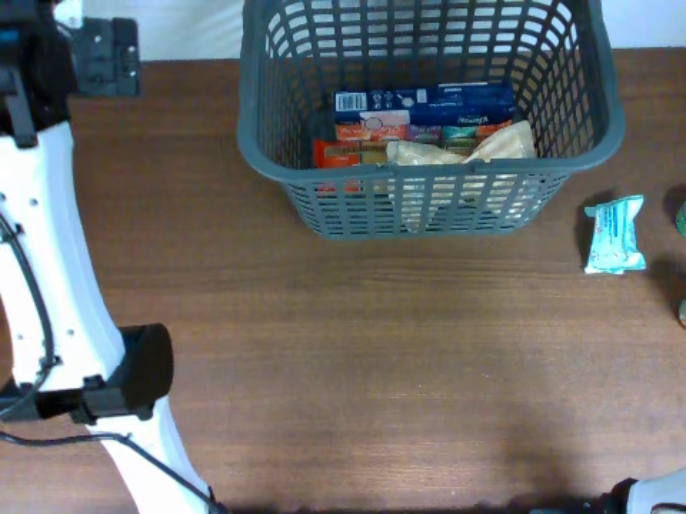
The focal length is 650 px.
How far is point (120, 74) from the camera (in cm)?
57.8
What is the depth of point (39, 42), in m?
0.388
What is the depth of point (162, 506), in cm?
62.8
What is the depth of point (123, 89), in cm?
58.3
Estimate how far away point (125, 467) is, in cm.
59.1
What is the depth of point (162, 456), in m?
0.589
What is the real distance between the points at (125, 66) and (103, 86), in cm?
3.2
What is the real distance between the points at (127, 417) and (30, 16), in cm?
31.7
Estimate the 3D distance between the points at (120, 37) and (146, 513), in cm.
44.8
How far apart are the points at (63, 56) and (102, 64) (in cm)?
14.1
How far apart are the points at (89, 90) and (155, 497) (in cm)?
37.7
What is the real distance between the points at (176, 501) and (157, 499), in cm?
1.8
